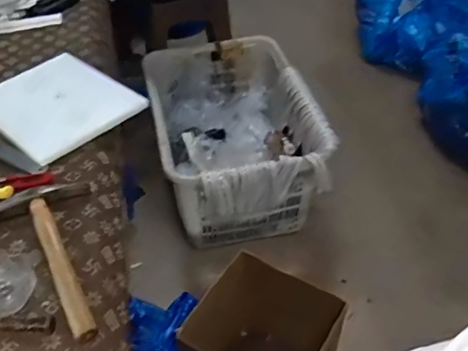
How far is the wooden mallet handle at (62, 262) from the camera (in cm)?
63.4
